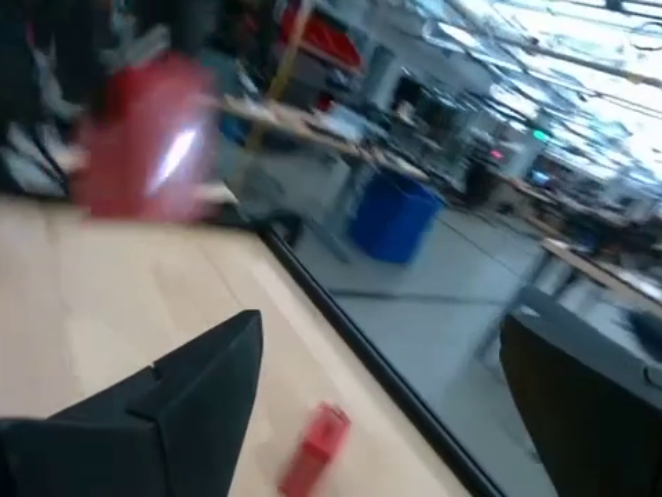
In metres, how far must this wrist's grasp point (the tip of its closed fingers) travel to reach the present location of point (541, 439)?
0.042

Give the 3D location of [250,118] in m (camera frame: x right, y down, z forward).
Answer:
(-0.428, -0.692, 2.374)

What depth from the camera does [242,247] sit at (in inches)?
26.12

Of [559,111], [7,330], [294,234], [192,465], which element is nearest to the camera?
[192,465]

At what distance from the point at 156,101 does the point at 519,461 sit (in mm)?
2234

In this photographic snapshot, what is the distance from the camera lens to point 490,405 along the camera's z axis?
2300mm

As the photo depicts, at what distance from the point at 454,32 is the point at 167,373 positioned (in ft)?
18.155

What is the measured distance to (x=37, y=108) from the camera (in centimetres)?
47.6

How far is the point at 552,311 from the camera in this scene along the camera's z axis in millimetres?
2407

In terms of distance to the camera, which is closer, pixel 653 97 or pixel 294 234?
pixel 294 234

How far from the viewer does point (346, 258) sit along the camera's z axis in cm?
332.5

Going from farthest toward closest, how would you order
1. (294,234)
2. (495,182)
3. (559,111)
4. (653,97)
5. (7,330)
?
(495,182) > (559,111) > (653,97) > (294,234) > (7,330)

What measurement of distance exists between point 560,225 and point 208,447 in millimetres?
5322

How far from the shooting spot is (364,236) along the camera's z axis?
3.621 metres

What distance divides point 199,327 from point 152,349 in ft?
0.205

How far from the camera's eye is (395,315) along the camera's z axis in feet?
9.181

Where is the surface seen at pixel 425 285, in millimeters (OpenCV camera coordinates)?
(746, 288, 3513)

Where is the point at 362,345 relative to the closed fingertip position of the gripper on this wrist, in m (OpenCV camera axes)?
(0.026, 0.099, 0.432)

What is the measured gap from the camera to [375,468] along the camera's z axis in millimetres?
388

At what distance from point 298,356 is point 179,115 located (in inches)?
14.17

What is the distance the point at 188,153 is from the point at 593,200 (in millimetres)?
5210

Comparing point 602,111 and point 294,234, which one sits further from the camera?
point 602,111

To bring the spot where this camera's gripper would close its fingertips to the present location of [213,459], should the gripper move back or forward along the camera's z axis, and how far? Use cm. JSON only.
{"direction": "back", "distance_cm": 3.2}

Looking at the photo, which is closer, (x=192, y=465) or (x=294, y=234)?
(x=192, y=465)

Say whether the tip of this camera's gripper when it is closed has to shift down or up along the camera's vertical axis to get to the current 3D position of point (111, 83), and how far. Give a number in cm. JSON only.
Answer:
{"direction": "up", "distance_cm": 7.8}

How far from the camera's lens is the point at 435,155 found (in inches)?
202.88

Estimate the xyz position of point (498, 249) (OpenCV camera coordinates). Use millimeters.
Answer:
(1879, 7, 4968)
